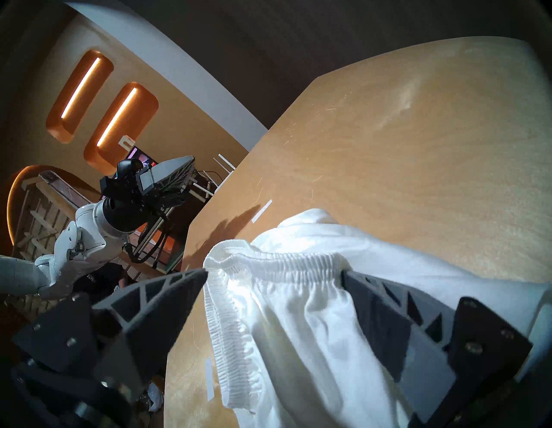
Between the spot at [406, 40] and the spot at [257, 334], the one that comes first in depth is the spot at [257, 334].
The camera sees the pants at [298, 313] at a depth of 11.8cm.
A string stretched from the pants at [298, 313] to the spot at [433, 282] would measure 7.4cm.
